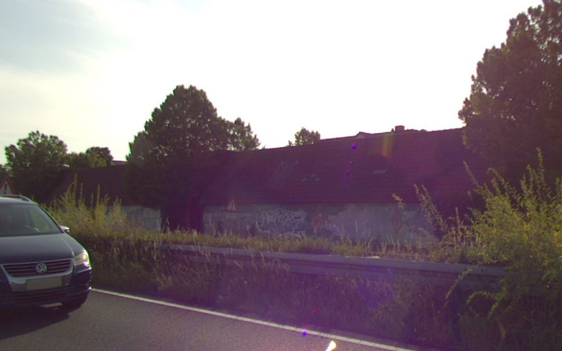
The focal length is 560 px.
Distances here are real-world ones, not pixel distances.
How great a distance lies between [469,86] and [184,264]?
18.2 metres

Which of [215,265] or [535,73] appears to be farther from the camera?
[535,73]

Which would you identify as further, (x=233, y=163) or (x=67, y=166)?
(x=67, y=166)

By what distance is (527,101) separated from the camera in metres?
21.6

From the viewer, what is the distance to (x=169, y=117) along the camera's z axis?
43.9 m

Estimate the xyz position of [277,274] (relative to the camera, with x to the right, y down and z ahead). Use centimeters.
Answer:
(-5, 153, 891)

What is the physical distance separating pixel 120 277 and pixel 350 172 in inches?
960

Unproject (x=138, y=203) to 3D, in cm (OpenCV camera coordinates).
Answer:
(-1113, 219, 4535)

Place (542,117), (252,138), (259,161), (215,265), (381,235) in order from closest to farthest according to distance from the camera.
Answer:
(215,265) → (542,117) → (381,235) → (259,161) → (252,138)

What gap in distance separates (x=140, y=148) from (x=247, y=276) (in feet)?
116

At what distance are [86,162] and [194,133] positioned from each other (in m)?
31.0

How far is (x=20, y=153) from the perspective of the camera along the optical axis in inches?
2685

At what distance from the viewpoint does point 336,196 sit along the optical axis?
1316 inches

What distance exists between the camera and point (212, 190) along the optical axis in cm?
4363

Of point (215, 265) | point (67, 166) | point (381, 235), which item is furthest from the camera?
point (67, 166)

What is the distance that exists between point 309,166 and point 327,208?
4.54 metres

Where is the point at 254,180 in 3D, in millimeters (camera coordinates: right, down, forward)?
(-1834, 364, 40736)

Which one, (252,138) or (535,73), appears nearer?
(535,73)

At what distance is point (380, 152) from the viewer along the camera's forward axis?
33947mm

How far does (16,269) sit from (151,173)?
1354 inches

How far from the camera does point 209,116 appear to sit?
45.5 m

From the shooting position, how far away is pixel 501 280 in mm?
6085

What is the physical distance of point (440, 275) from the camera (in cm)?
688
